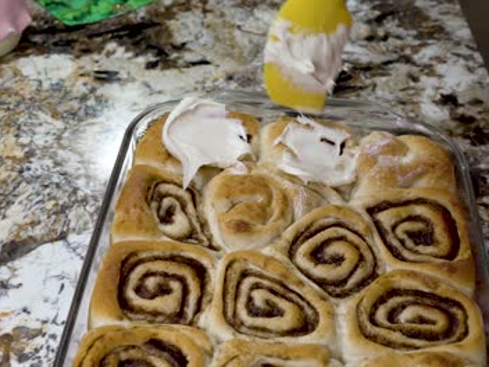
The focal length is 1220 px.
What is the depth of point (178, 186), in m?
0.81
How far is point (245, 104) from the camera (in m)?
0.88
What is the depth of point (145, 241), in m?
0.77
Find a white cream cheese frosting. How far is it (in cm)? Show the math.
Location: (203, 136)
Opposite edges: (164, 125), (250, 150)
Span in the image = sqrt((250 - 164)^2 + (150 - 125)^2) = 90 px
Real span ≈ 6.1 cm
Distance from the camera = focal length * real span / span in the image = 1220 * 6.1 / 90 = 82.7 cm
